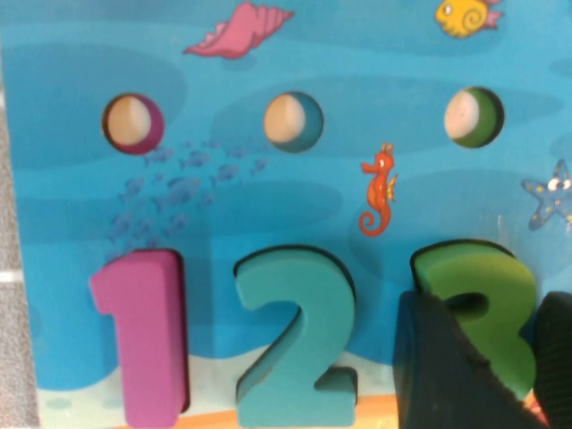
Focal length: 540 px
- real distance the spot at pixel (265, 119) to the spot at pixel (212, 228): 26 millimetres
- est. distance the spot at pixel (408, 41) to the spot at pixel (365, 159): 25 millimetres
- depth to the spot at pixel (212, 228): 116 millimetres
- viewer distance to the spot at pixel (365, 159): 114 millimetres
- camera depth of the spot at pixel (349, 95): 112 millimetres
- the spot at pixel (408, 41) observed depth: 111 millimetres
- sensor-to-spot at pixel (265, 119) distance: 114 millimetres
